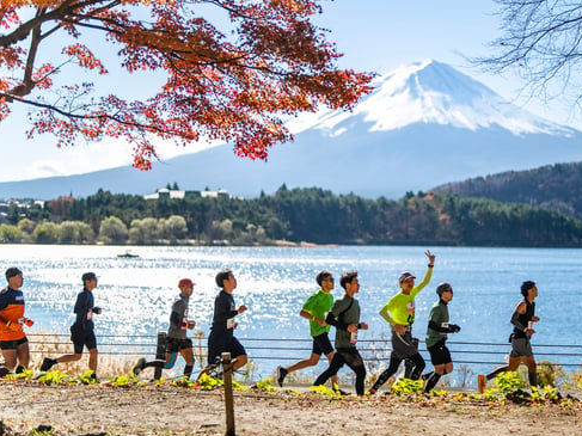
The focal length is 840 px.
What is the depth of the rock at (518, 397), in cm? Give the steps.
Opposite edges: (505, 396), (531, 396)
True span ≈ 31.6 cm
Apparent span = 531 - 505 = 26 px
Distance = focal length * true span / apparent span = 840 * 31.6 / 26 = 1020.9 cm
